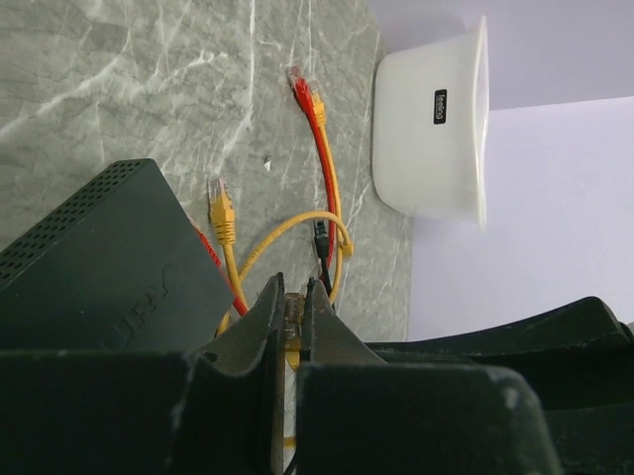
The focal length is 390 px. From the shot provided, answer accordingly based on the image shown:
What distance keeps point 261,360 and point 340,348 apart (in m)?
0.018

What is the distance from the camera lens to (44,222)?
6.11 inches

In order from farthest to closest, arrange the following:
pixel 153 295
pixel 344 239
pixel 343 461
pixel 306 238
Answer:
pixel 344 239
pixel 306 238
pixel 153 295
pixel 343 461

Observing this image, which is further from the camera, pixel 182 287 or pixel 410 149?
pixel 410 149

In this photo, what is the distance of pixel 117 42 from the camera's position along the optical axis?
18.8 centimetres

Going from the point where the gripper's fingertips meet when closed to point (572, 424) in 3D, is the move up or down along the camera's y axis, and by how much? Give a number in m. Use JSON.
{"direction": "down", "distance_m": 0.043}

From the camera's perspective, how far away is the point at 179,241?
7.66 inches

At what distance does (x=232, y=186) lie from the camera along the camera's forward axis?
0.273 metres

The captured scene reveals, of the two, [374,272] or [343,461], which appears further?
[374,272]

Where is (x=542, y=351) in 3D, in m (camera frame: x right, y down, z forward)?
(0.088, 0.043, 0.149)

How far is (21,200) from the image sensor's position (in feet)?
0.497

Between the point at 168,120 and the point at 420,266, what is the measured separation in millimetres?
742

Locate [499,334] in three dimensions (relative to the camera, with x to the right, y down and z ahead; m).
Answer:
(0.077, 0.040, 0.161)

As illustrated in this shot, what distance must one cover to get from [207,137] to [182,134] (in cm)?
2.2

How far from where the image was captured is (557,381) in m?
0.155

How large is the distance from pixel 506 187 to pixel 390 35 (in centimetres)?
41.3

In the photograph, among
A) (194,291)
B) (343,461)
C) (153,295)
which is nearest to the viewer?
(343,461)

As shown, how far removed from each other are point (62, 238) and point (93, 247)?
13 mm

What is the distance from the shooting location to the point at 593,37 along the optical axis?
58.0 centimetres

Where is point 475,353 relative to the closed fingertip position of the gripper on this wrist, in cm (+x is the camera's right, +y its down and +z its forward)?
(7.1, 2.9, 0.8)

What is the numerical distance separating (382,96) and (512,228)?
44.1 centimetres

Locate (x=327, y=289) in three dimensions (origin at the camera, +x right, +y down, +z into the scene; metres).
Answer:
(0.012, 0.051, 0.402)

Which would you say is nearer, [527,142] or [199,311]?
[199,311]

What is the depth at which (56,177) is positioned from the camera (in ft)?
0.537

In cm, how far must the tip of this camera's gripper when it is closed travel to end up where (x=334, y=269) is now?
29.5

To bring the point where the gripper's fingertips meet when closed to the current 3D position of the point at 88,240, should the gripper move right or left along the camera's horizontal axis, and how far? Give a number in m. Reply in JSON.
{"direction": "left", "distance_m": 0.083}

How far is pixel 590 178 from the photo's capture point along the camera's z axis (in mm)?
752
